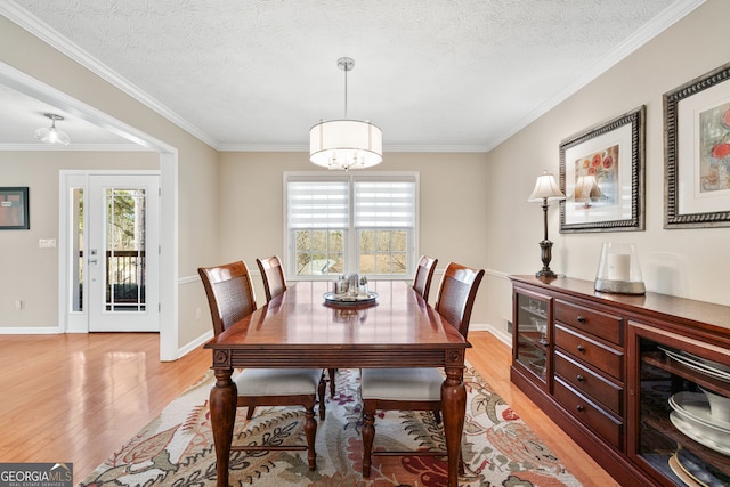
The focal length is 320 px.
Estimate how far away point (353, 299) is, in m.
2.09
